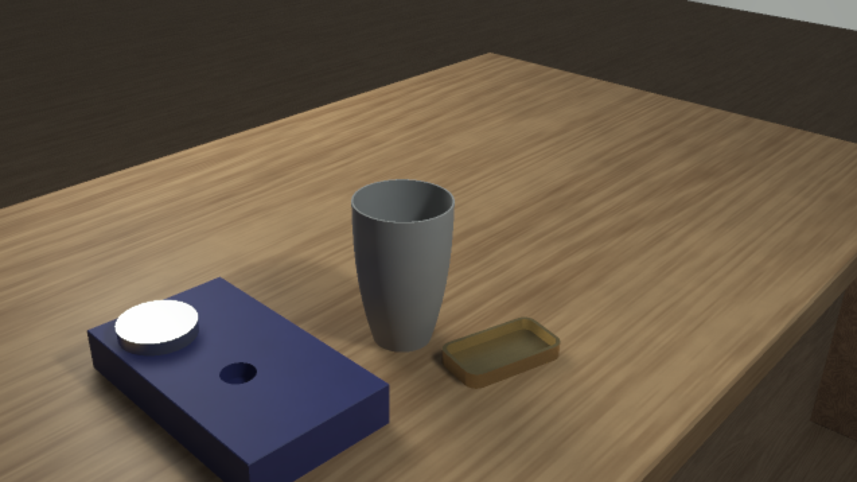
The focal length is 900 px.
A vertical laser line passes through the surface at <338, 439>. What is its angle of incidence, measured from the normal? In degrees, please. 90
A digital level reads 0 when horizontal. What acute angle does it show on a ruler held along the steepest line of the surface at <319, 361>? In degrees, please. 0
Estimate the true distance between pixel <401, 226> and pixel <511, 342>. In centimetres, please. 12
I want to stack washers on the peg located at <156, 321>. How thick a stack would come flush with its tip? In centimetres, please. 1
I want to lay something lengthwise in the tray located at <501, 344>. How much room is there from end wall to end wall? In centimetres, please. 7
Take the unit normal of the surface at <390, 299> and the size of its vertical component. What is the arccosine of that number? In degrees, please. 83
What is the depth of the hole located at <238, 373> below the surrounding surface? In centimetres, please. 1
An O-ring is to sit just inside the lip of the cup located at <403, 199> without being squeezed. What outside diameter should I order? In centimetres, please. 6
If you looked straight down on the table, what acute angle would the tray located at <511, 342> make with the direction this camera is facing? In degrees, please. 57
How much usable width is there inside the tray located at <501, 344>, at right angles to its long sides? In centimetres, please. 3
